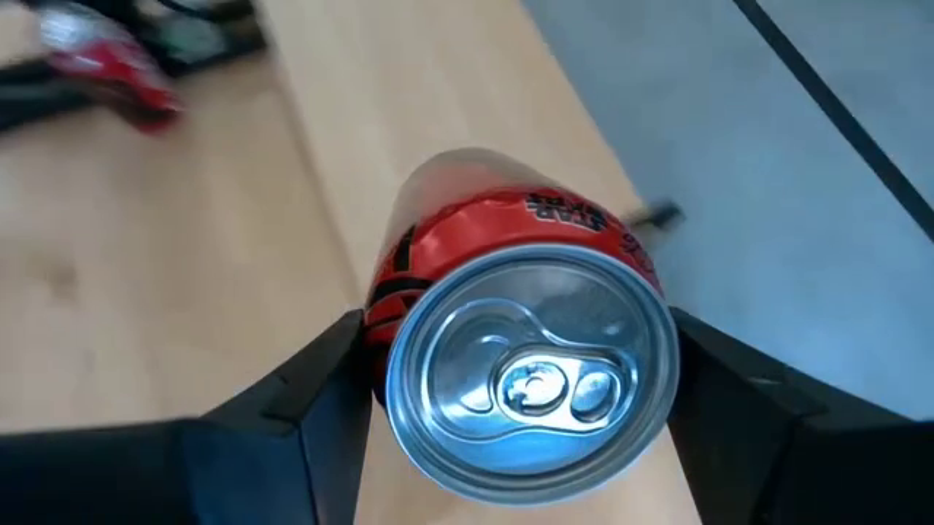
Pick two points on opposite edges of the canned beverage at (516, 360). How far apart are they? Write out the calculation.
Actual size ~ 6.1 cm
Opposite edges: (476, 498), (567, 190)
Apparent size = sqrt((567 - 476)**2 + (498 - 190)**2) = 321 px
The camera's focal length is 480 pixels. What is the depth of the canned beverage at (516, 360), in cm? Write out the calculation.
Depth = focal length * actual size / apparent size = 480 * 6.1 / 321 = 9.1 cm
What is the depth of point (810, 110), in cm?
150.1
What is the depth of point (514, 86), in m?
0.355
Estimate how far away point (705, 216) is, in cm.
137.5
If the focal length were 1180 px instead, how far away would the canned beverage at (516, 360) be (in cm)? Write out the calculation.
Depth = focal length * actual size / apparent size = 1180 * 6.1 / 321 = 22.4 cm
